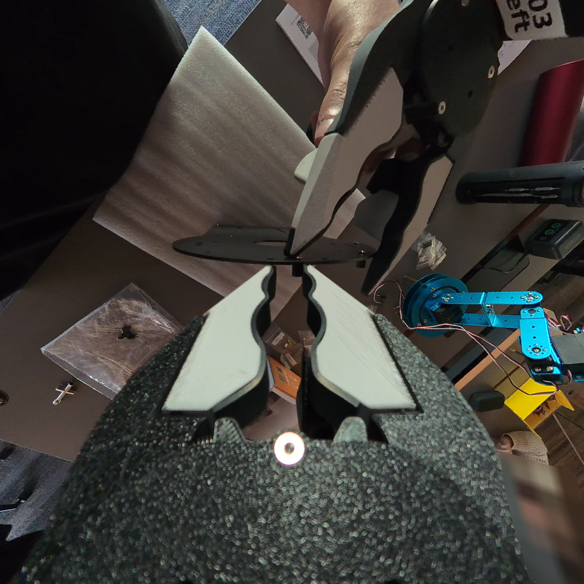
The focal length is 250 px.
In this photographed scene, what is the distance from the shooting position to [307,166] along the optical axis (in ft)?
0.520

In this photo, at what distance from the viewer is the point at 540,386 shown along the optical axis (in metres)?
1.164

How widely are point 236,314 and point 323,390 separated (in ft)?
0.144

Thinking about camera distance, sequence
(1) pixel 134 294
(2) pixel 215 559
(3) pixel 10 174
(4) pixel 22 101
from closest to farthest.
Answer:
(2) pixel 215 559 < (4) pixel 22 101 < (3) pixel 10 174 < (1) pixel 134 294

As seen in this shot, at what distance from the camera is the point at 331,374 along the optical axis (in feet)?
0.235

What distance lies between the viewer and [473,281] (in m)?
0.551

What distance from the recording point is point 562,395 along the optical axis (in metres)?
1.168

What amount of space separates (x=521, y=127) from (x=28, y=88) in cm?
67.8

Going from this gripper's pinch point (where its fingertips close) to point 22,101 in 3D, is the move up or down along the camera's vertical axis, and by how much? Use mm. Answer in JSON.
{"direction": "up", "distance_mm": 116}

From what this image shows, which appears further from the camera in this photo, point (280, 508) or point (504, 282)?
point (504, 282)

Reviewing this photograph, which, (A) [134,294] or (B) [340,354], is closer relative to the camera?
(B) [340,354]

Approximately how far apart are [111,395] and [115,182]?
0.358m

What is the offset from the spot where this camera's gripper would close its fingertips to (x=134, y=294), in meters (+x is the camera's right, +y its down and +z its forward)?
(-0.247, 0.020, 0.234)

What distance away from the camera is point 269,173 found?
37.2 cm

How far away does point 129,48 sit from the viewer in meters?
0.222

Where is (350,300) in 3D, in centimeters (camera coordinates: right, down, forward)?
(2.5, 0.4, 10.2)

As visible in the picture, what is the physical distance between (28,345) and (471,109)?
1.956 ft

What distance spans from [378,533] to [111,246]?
0.436 m

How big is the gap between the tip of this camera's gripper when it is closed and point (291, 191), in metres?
0.277

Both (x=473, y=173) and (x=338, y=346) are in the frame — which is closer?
(x=338, y=346)

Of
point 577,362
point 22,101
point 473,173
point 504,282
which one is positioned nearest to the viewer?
point 22,101

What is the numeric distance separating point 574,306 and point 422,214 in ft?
10.866

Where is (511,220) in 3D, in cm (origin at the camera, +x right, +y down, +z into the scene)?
(46.2, -15.1, 51.6)

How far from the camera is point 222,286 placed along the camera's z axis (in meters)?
0.417

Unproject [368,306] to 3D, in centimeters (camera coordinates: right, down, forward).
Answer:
(15.8, 3.0, 50.6)

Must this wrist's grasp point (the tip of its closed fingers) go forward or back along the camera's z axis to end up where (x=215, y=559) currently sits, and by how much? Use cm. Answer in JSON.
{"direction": "back", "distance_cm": 11.4}

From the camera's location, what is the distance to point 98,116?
23.4 cm
